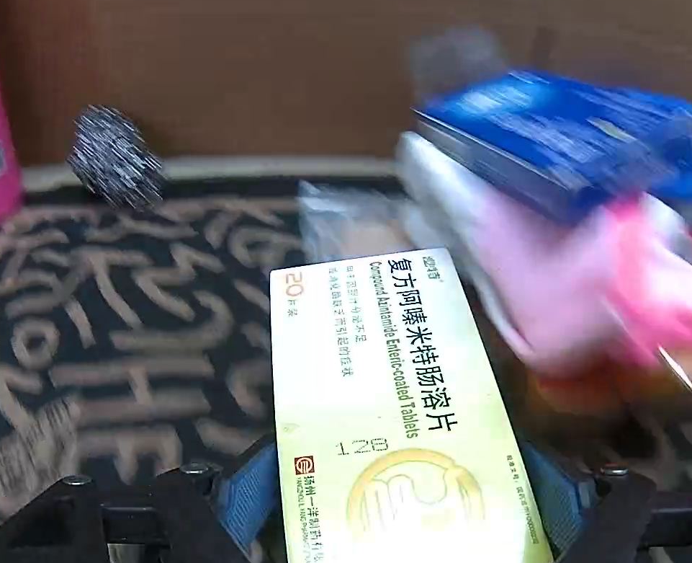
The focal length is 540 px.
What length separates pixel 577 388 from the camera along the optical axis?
0.154 meters

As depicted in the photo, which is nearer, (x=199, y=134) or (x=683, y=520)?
(x=683, y=520)

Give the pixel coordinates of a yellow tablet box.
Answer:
(396, 427)

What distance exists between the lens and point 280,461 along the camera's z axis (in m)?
0.129

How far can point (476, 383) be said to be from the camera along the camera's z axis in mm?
136

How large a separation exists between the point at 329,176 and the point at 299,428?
18.7 cm

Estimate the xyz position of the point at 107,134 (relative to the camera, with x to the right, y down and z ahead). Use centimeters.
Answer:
(-13.0, -8.0, 26.2)

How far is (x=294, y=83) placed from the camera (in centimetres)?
27.8

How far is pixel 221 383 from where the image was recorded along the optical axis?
192mm

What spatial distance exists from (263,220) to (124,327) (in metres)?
0.088

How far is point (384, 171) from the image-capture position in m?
0.302

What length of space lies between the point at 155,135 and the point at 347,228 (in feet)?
0.465

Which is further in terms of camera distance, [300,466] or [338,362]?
[338,362]

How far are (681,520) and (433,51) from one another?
250 mm

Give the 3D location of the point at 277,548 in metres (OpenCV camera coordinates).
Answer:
(-0.021, 0.077, 0.141)

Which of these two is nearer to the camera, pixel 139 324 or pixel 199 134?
pixel 139 324

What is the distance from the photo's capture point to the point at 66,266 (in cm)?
23.6

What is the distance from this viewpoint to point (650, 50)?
0.814 ft
